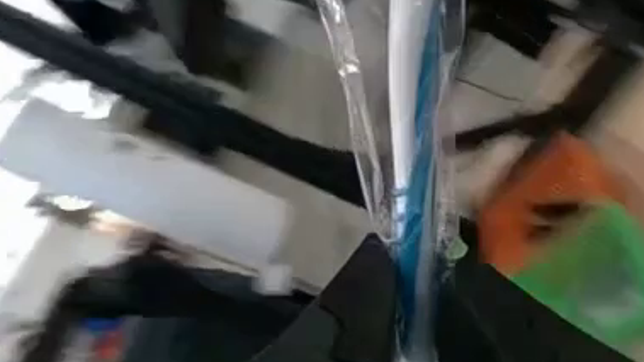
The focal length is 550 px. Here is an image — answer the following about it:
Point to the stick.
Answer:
[415, 77]

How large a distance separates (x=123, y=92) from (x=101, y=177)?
13.592 feet

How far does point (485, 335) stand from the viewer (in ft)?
0.220

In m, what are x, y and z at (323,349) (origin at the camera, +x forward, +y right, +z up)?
(0.063, 0.000, -0.019)

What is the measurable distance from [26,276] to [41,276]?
4.53 inches

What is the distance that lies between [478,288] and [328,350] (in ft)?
0.092

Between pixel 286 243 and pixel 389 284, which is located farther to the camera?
pixel 286 243

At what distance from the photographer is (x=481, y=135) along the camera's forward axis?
0.663m

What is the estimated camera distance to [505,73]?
3.128ft

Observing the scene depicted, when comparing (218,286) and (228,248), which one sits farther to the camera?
(228,248)

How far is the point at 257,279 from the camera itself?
1981 millimetres

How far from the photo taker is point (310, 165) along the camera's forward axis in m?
0.655

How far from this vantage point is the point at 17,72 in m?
3.883

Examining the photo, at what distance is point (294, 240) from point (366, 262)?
4584 mm

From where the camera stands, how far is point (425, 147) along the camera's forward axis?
0.287 feet

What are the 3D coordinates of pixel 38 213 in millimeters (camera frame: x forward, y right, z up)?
(4884, -2411, -272)

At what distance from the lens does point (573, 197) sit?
0.579 m
